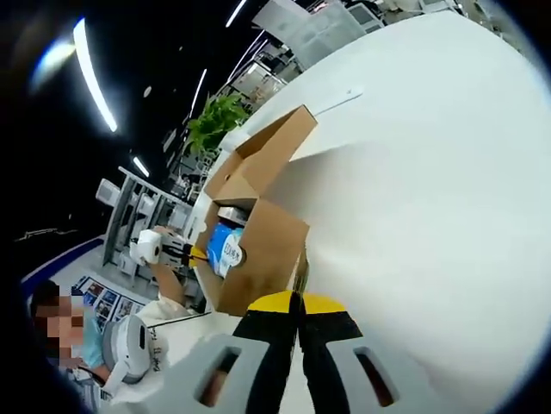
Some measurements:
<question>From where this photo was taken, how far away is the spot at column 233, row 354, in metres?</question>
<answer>It's roughly 0.050 m from the lens.</answer>
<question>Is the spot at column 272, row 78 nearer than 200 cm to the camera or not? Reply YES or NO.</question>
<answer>NO</answer>
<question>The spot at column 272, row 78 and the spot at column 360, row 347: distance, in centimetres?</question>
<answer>My estimate is 541.1 cm.</answer>
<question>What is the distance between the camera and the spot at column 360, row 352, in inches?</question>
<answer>Looks like 1.9 in.</answer>
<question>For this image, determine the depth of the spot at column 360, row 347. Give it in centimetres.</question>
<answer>About 4.9 cm from the camera.</answer>
